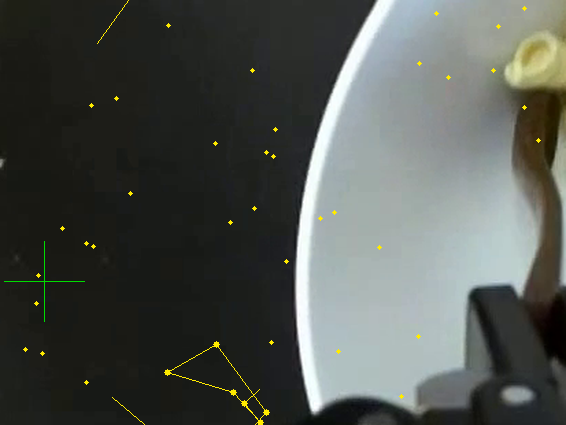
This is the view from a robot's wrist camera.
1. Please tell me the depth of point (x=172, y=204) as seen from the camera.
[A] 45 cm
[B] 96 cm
[A]
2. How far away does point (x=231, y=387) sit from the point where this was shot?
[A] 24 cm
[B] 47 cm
[B]
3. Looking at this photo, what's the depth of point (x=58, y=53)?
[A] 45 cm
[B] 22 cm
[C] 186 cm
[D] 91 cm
[A]
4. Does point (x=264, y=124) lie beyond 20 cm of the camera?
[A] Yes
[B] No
[A]
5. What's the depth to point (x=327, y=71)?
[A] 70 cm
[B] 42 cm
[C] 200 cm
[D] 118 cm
[B]
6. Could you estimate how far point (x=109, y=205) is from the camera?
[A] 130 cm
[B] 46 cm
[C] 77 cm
[B]
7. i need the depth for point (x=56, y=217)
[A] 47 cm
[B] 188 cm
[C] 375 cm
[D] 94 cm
[A]
